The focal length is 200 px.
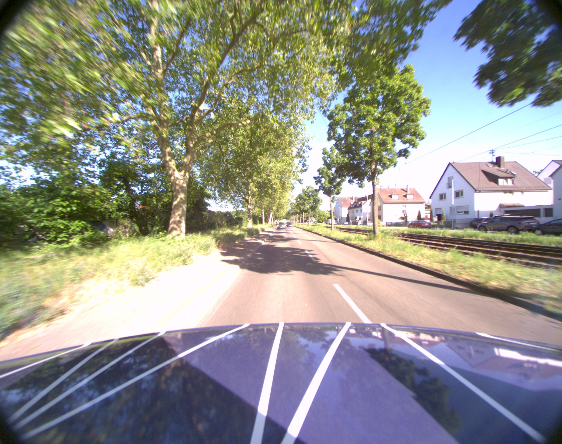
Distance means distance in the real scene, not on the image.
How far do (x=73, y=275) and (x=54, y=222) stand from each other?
886cm

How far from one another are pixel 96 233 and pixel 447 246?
2094 centimetres

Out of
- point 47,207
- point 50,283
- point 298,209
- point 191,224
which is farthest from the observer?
point 298,209

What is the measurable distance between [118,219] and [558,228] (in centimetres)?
3194

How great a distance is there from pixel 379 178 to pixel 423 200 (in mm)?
59957

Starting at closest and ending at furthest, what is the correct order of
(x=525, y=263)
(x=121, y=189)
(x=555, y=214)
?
(x=525, y=263)
(x=121, y=189)
(x=555, y=214)

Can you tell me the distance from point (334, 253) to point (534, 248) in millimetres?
10671

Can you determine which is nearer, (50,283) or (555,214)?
(50,283)

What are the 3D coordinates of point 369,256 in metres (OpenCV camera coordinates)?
(4.00, 1.48, 9.01)

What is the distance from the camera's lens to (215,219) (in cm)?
2877

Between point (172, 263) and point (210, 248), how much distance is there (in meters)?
2.77

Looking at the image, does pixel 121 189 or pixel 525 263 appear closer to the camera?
pixel 525 263

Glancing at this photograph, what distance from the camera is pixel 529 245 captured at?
10831mm

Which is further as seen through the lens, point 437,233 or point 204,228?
point 204,228

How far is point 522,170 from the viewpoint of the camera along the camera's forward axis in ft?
112

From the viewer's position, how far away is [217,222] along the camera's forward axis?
2954 cm

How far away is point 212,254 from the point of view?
9.48 m

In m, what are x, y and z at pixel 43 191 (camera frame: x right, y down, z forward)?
(-10.57, -1.43, 8.74)

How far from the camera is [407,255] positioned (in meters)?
8.15

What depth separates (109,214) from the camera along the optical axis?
1235 centimetres

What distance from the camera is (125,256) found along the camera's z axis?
5740mm

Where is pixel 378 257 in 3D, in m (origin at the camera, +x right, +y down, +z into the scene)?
(4.15, 1.42, 8.47)

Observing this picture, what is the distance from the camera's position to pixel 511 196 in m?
31.4
